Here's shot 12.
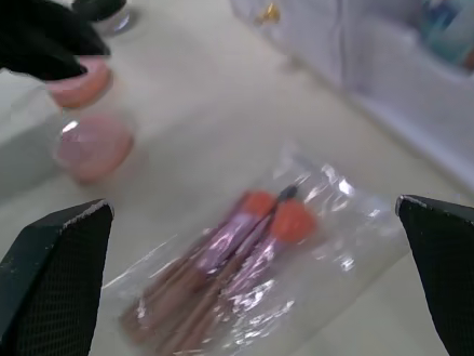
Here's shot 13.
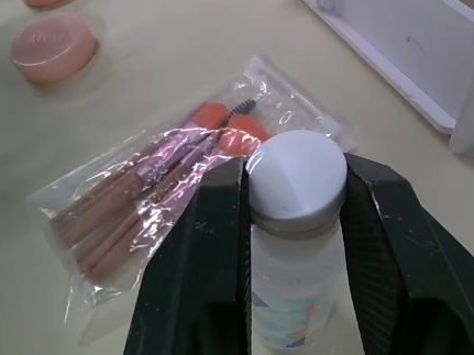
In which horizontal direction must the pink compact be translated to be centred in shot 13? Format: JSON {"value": "right"}
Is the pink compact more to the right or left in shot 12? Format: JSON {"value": "left"}
